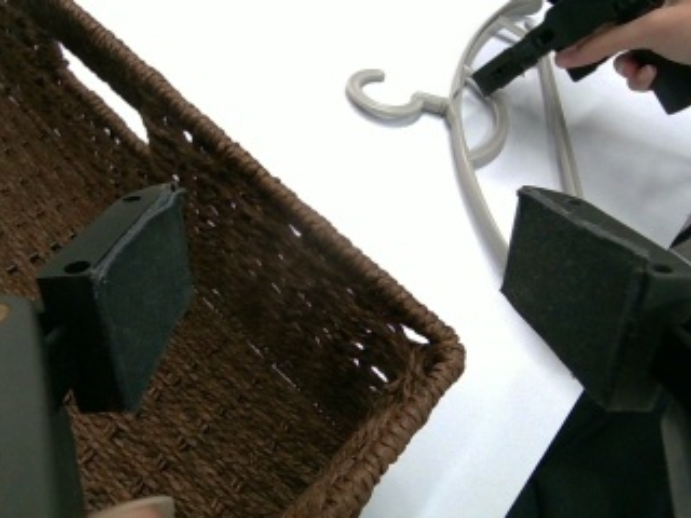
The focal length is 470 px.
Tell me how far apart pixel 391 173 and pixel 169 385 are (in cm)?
20.7

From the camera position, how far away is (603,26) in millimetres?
333

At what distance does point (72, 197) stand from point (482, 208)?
0.864 ft

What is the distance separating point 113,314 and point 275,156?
0.850ft

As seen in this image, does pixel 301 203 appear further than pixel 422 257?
No

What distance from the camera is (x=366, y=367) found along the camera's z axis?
17.2 centimetres

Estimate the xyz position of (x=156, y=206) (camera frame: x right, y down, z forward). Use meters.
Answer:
(-0.039, -0.011, 0.095)

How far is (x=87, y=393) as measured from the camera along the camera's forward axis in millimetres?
79

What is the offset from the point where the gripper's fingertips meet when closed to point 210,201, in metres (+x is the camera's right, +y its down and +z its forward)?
(-0.054, -0.018, 0.078)

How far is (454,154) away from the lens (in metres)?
0.36

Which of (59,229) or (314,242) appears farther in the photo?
(59,229)

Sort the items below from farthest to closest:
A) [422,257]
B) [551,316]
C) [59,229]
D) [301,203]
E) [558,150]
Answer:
[558,150], [422,257], [59,229], [301,203], [551,316]

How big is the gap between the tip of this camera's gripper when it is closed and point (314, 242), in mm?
43

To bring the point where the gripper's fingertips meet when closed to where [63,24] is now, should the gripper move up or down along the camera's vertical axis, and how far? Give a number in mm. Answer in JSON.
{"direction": "up", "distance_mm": 94}

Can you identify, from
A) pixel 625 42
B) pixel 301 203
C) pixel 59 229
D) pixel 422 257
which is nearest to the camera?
pixel 301 203

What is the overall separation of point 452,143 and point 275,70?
152 millimetres

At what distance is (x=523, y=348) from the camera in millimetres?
284

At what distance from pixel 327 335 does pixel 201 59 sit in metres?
0.28

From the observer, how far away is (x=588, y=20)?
32.0 centimetres

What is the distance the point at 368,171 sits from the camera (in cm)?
33.5

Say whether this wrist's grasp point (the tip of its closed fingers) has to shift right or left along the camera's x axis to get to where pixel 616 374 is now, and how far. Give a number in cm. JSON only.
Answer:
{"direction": "right", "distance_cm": 4.8}

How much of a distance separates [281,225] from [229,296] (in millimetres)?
86

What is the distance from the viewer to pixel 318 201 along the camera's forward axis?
0.31 meters

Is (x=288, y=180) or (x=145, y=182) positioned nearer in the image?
(x=145, y=182)

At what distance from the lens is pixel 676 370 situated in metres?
0.08

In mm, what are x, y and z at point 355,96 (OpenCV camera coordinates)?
(7, -128, 369)

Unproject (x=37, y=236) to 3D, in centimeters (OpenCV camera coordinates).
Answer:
(-16.7, -1.2, 24.5)
